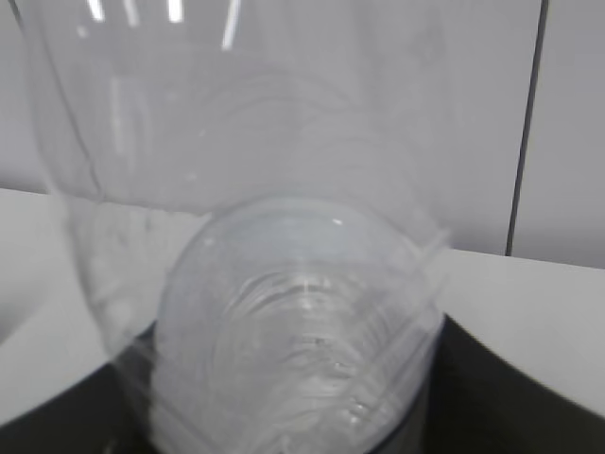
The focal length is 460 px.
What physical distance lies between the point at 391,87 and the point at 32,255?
360mm

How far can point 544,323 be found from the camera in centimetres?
29.7

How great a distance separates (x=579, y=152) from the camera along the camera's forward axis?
30.5 centimetres

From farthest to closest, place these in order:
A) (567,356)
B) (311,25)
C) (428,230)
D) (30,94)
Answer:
(30,94) → (428,230) → (311,25) → (567,356)

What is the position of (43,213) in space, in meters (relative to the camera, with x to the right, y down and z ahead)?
(-0.279, 0.004, 0.501)

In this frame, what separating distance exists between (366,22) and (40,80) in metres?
0.321

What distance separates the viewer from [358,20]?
0.992ft

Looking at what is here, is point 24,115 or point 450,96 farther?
point 24,115

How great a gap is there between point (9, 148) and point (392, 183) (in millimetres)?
435

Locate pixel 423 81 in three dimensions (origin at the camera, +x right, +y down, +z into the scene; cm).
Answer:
(7.9, -8.5, 31.0)

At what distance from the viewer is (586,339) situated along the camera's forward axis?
284mm

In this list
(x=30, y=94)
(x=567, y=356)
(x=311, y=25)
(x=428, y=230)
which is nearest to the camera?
(x=567, y=356)

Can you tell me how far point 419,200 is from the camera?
0.361 metres

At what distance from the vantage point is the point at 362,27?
0.304 meters

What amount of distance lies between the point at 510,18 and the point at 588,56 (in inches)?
1.95

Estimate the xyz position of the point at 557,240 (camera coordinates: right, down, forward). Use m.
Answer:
(0.188, 0.023, 0.348)

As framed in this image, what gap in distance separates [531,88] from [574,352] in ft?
0.530

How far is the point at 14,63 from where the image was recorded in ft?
1.453

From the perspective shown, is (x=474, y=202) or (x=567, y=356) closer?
(x=567, y=356)

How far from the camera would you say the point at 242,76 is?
355mm

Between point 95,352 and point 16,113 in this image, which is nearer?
point 95,352

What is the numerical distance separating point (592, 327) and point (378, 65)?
0.215m

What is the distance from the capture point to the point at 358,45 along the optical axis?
1.023 feet
